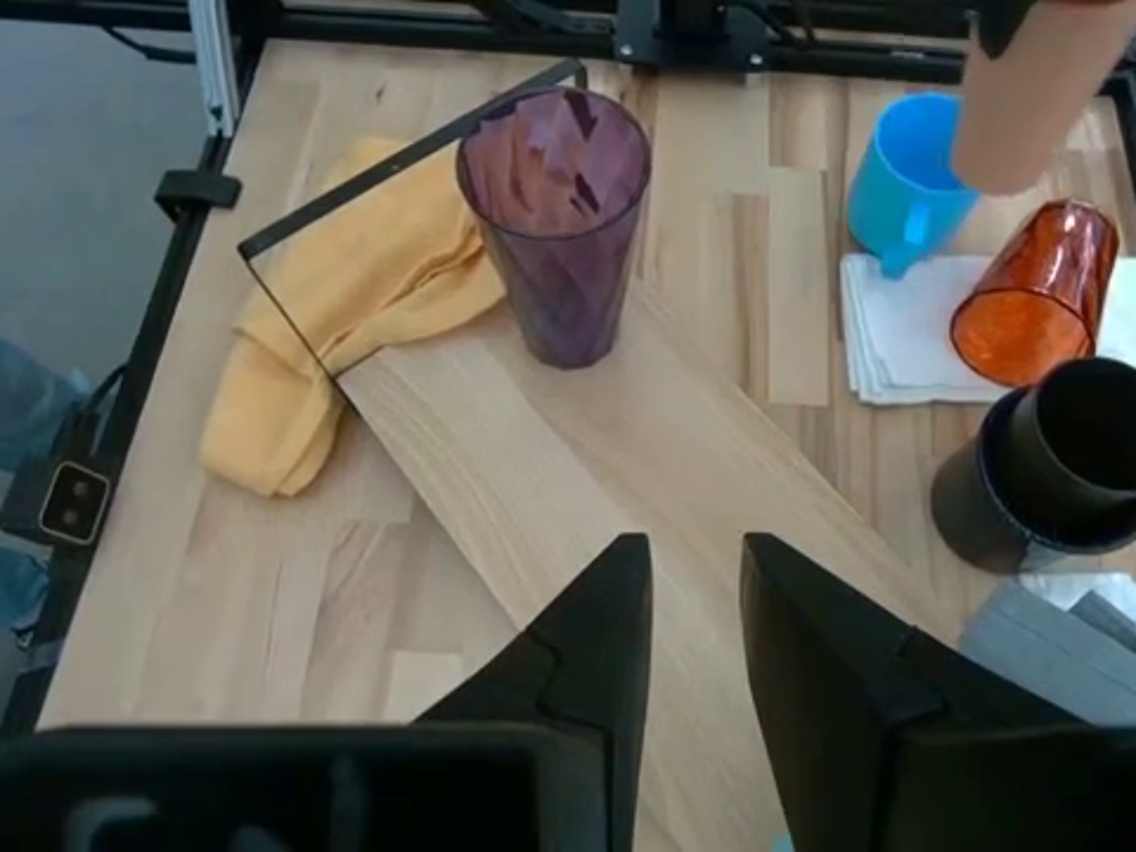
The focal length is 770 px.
How wide is the orange cup where the fingers would close on it?
3 inches
How long would the orange cup be if I held it up to a ruler?
5 inches
Depth of the blue mug from the viewer?
20 inches
